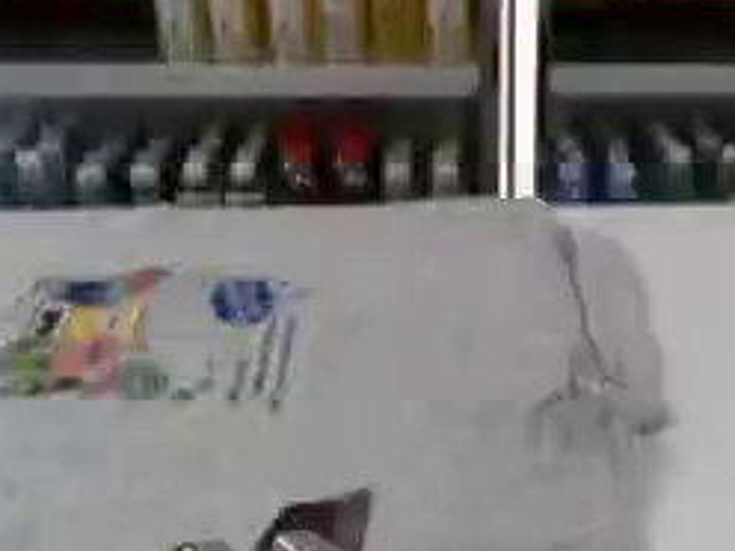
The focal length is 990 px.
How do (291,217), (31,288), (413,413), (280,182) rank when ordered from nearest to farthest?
(413,413), (31,288), (291,217), (280,182)

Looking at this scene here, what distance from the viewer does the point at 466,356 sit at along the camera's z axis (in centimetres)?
47.9

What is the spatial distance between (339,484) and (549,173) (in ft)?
3.568

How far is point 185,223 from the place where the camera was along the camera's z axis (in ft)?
2.182

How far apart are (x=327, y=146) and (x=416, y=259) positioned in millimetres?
921

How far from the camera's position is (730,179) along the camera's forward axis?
1.409m

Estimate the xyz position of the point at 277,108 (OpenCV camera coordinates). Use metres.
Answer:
(-0.135, -0.265, 1.615)

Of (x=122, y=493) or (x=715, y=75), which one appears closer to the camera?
(x=122, y=493)

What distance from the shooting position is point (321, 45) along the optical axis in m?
1.391

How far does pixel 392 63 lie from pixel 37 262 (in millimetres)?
866

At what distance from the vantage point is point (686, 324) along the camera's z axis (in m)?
0.501

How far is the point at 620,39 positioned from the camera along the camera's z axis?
137.7cm

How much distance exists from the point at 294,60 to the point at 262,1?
0.088 metres

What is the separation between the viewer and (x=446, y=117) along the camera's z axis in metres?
1.571

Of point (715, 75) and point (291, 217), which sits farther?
point (715, 75)

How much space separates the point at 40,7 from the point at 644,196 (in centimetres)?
87.7

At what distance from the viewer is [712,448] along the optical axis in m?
0.396

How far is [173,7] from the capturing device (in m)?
1.387

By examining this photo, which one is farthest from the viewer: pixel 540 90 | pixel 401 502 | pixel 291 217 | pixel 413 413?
pixel 540 90

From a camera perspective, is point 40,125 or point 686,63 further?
point 40,125

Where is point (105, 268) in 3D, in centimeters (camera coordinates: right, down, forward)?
(-14.8, -0.4, 60.3)

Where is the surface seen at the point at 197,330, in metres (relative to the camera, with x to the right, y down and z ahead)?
(-0.084, 0.028, 0.524)

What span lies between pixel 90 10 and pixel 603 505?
1.224 meters
